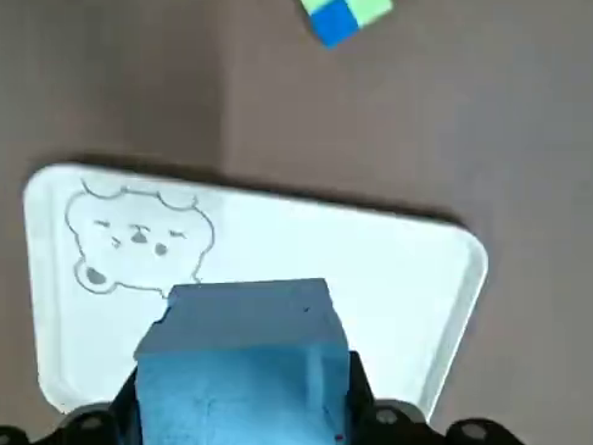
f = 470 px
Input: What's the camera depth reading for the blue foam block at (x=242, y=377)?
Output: 122 millimetres.
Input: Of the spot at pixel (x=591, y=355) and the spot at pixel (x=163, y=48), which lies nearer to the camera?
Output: The spot at pixel (x=163, y=48).
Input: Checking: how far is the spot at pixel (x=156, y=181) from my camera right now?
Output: 298 millimetres.
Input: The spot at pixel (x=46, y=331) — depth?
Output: 351 millimetres.
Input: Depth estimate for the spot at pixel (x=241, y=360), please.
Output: 121 millimetres.
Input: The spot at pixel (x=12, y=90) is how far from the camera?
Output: 279 millimetres.
